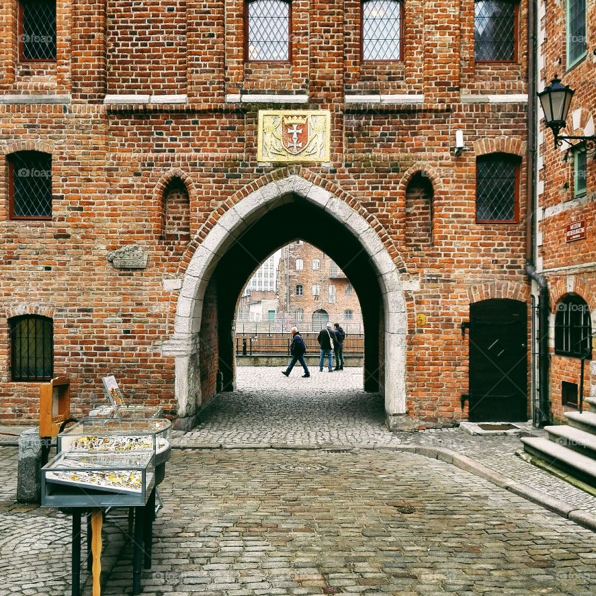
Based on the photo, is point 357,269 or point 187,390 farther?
point 357,269

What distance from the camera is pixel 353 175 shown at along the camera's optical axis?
10142 millimetres

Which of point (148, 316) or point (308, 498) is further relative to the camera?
point (148, 316)

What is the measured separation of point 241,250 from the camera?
591 inches

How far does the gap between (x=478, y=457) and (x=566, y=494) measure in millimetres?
1746

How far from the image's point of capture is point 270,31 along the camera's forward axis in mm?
10476

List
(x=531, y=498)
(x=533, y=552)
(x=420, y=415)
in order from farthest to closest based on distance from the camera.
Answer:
(x=420, y=415) > (x=531, y=498) > (x=533, y=552)

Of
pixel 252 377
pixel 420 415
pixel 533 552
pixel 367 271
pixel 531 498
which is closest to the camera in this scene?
pixel 533 552

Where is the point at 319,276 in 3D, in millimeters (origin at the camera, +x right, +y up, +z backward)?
(1934, 1942, -51144)

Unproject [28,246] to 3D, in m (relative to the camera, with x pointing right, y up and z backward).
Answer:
(-4.86, 0.93, -10.16)

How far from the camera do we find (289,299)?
170ft

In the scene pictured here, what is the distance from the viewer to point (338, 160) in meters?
10.1

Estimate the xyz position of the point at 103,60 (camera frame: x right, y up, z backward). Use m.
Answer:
(-3.51, 4.27, -10.14)

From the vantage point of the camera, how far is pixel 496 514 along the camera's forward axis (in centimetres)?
604

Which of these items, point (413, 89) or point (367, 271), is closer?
point (413, 89)

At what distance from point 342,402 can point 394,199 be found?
5389 millimetres

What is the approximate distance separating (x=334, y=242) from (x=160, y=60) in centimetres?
650

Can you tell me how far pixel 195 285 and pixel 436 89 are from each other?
5534 millimetres

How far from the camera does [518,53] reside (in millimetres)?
10363

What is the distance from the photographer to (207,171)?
10.1m

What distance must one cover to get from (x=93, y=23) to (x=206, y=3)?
2.05m

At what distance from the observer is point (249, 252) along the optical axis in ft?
49.6

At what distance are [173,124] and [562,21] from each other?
6772mm
